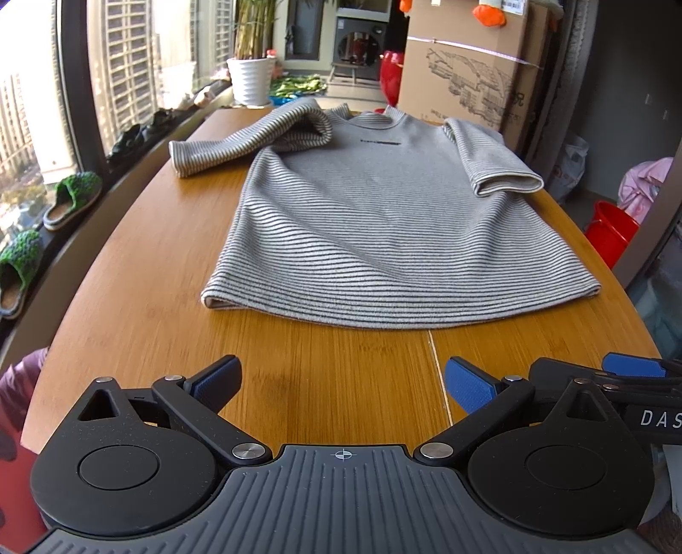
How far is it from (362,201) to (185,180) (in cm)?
19.6

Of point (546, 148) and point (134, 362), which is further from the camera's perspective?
point (546, 148)

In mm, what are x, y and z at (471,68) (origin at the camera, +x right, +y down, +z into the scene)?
(369, -610, 711)

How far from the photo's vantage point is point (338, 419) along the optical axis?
156 millimetres

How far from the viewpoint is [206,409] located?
7.3 cm

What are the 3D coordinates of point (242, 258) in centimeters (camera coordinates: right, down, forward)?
(-6.7, -1.6, 21.0)

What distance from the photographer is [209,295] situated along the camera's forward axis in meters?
0.184

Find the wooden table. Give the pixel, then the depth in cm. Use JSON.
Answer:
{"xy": [140, 272], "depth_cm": 21.2}

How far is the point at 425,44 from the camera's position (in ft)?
2.708

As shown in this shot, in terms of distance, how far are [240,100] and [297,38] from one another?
2.142m

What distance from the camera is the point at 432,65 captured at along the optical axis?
2.760 feet

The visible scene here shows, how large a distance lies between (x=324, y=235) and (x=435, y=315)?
0.103 metres

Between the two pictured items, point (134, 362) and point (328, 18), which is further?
point (328, 18)

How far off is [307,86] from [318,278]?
10.079 feet

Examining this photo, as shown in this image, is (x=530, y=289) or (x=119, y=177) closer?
(x=530, y=289)

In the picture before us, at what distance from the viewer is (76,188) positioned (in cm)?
66.8

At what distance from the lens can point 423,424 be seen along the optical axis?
0.157 meters

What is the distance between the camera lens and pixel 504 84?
64.8 cm
